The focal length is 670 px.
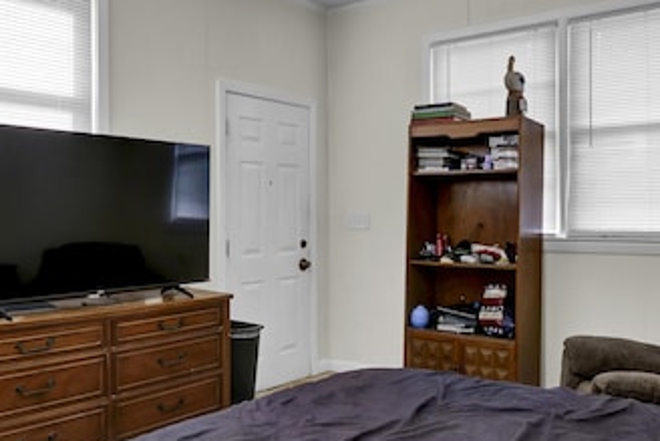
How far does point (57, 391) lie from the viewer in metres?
2.92

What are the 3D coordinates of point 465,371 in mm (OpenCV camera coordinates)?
(816, 901, 3933)

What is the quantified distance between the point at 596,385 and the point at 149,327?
6.68ft

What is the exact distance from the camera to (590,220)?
3937 millimetres

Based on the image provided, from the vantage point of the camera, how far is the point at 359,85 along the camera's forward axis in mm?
4986

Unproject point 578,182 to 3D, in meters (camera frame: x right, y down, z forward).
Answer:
(1.53, -0.23, 3.99)

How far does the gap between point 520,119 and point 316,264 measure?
1994 millimetres

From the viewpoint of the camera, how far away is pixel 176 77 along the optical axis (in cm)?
408

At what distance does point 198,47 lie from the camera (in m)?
4.21

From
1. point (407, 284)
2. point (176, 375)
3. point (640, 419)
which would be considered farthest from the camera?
point (407, 284)

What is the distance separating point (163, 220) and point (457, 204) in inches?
74.2

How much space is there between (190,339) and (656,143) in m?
2.80

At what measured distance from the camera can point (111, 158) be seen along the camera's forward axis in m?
3.33

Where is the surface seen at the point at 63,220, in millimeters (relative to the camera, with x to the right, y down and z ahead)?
(-1215, 0, 3130)

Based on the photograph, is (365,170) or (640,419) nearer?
(640,419)

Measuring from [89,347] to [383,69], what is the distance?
113 inches

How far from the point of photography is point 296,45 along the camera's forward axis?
194 inches

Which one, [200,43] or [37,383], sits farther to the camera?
[200,43]

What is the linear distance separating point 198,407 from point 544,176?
2.45 m

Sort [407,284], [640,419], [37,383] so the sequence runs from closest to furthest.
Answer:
[640,419] < [37,383] < [407,284]

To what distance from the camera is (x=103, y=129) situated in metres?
3.71

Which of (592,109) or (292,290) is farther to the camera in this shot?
(292,290)

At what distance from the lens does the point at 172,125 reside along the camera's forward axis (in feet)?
13.3
